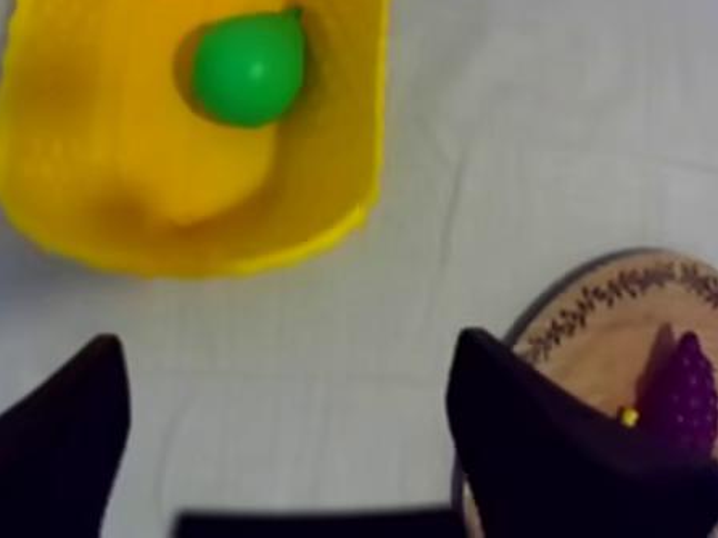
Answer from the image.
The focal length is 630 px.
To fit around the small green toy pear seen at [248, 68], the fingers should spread sixty-seven millimetres.
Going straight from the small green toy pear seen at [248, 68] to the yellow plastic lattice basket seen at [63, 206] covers one hundred twenty-eight millimetres.
